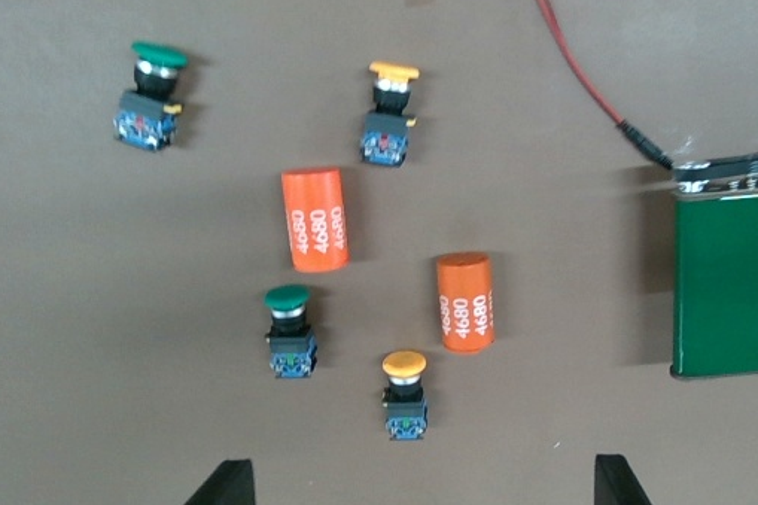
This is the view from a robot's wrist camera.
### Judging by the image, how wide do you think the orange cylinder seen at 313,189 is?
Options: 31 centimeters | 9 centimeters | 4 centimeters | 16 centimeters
4 centimeters

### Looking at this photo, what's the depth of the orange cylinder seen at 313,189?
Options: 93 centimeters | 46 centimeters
46 centimeters

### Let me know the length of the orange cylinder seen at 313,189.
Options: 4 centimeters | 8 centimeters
8 centimeters

